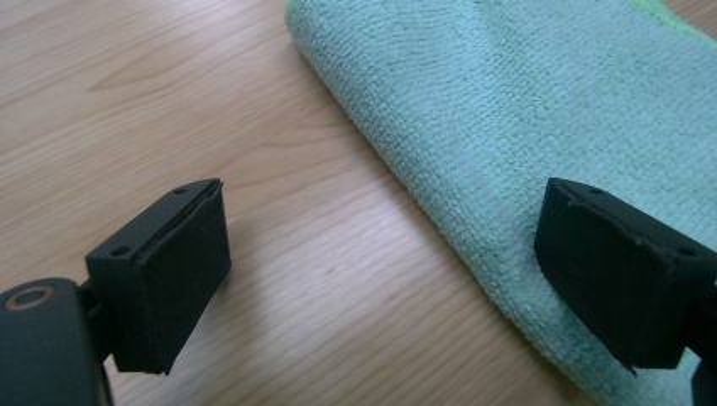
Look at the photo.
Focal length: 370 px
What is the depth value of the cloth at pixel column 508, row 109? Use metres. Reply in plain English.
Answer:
The cloth at pixel column 508, row 109 lies at roughly 0.106 m from the camera.
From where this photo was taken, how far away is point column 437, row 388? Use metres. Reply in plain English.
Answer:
The distance between the lens and point column 437, row 388 is 0.089 m.
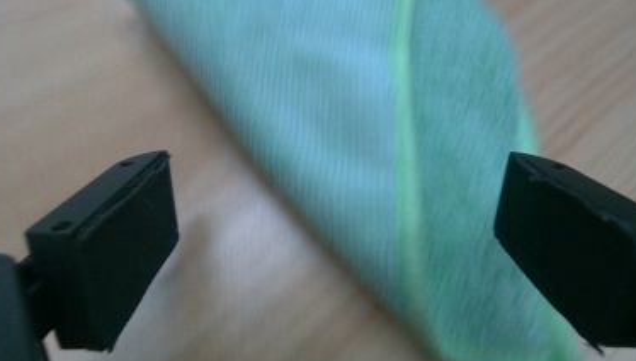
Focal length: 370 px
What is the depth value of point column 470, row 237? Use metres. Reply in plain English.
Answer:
Point column 470, row 237 lies at roughly 0.118 m from the camera.
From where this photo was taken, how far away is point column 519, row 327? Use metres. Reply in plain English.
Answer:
The distance between the lens and point column 519, row 327 is 0.108 m.
